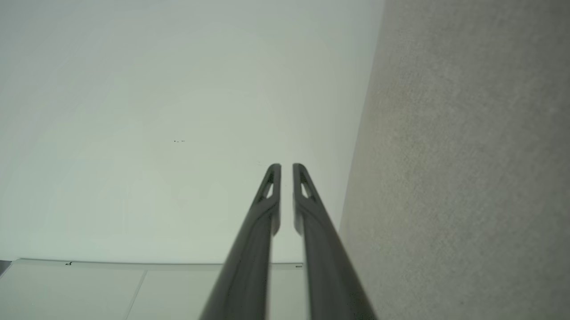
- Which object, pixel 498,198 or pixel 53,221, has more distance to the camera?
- pixel 53,221
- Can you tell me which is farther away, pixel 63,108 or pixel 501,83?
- pixel 63,108
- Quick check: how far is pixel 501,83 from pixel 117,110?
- 73.3 centimeters
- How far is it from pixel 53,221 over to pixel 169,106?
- 67.3 centimeters
